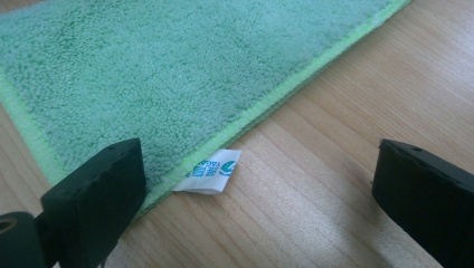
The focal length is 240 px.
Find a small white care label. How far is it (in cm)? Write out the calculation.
Pixel: (205, 181)
Endpoints: (199, 163), (223, 187)
Apparent span = √((223 − 199)² + (187 − 163)²) = 34 px
Real span ≈ 1.4 cm
Depth = focal length × real span ÷ apparent span = 240 × 1.4 ÷ 34 = 9.9 cm
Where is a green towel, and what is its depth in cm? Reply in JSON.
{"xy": [164, 72], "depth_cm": 12.0}
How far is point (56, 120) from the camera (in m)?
0.096
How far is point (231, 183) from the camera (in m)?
0.101
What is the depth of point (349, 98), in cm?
11.9
